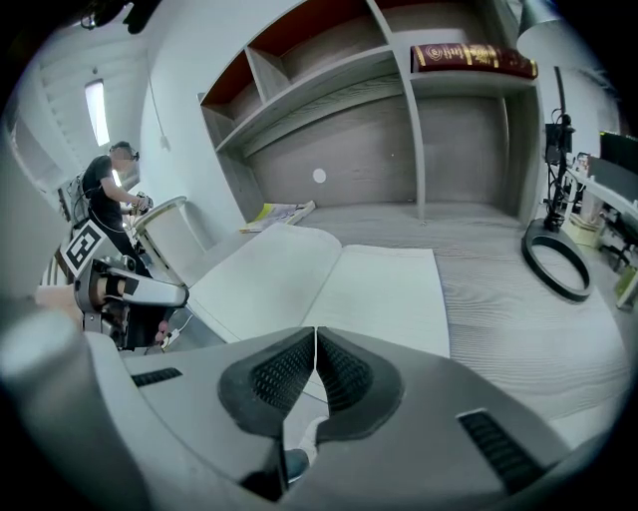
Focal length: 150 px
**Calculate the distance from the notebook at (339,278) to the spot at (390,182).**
Roughly 34.2 cm.

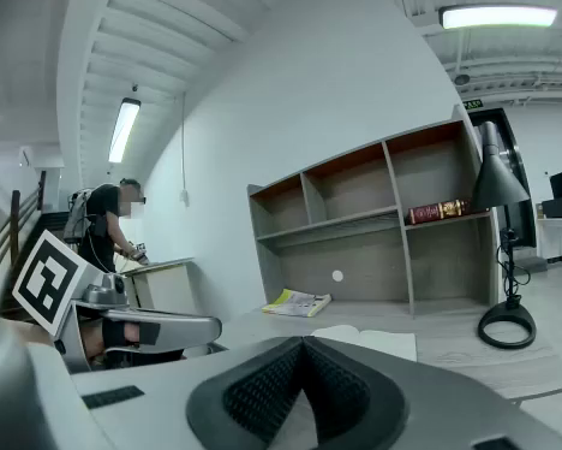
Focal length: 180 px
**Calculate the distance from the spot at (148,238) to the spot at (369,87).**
Roughly 346.8 cm.

